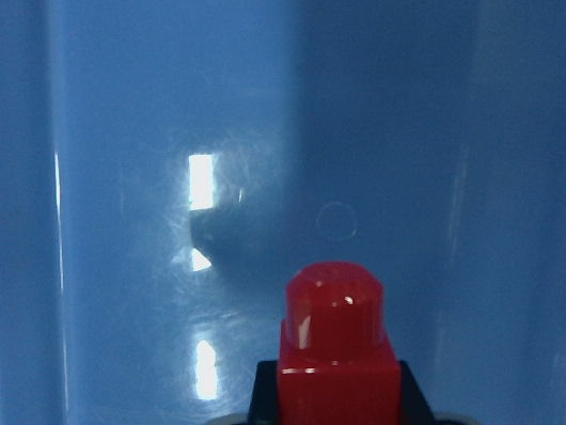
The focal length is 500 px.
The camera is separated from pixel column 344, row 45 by 17.9 centimetres.
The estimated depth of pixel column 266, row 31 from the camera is 17.7 centimetres.
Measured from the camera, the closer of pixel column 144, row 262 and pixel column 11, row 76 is pixel column 11, row 76.
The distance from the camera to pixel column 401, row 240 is 19.4 centimetres.
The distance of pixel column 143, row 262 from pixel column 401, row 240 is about 10.1 centimetres.
